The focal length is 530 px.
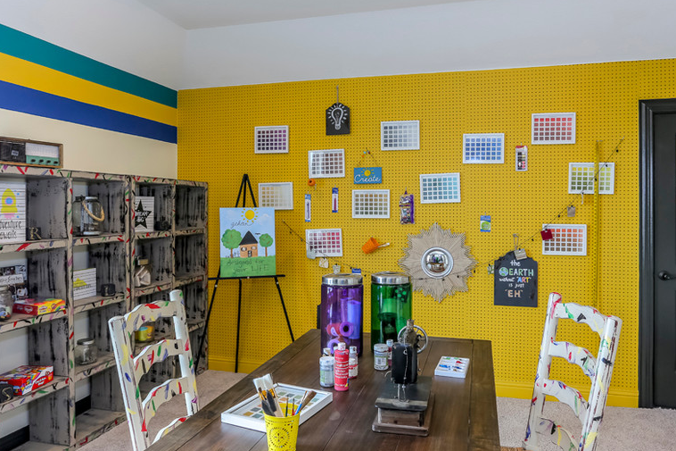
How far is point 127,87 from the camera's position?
13.1 feet

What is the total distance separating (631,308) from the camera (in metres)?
3.80

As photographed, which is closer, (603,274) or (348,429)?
(348,429)

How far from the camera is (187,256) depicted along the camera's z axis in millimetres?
4507

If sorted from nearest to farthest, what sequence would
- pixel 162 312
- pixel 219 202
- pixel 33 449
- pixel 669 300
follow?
pixel 162 312, pixel 33 449, pixel 669 300, pixel 219 202

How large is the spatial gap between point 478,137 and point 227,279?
7.42 ft

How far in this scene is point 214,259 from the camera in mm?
4663

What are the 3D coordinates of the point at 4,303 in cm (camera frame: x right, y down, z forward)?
(-175, 41, 285)

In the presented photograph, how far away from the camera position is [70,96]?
3.45 metres

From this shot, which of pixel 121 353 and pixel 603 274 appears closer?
pixel 121 353

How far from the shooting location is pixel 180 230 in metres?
4.19

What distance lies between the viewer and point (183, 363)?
2.12m

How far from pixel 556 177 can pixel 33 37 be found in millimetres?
3571

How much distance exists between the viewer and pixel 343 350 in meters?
1.91

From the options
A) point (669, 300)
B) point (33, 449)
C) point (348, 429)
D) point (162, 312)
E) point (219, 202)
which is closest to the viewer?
point (348, 429)

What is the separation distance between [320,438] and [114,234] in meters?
2.46

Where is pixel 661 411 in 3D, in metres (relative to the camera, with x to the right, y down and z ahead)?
(2.28, 1.31, 3.73)

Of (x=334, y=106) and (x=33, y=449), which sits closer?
(x=33, y=449)

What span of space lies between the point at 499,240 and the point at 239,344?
2.35 metres

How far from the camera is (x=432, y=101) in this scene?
4.08 metres

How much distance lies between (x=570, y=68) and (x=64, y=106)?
3.51m

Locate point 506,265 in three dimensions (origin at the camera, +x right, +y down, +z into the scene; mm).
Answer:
(1275, 302, 3989)

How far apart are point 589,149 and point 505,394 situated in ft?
6.33
